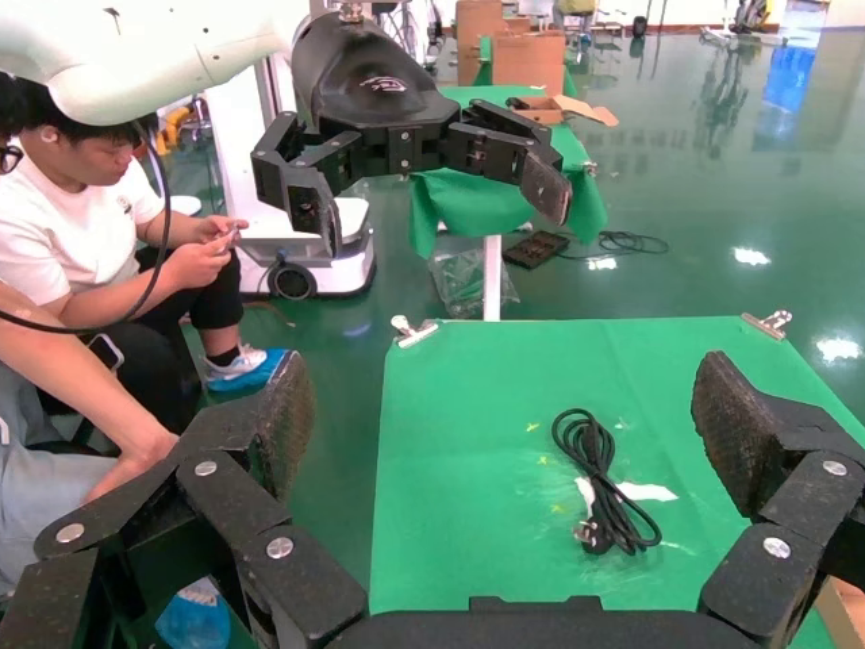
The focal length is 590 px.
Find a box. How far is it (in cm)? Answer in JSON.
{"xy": [527, 53], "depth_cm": 288.7}
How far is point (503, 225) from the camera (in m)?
1.683
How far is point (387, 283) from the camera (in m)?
2.583
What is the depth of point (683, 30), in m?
5.694
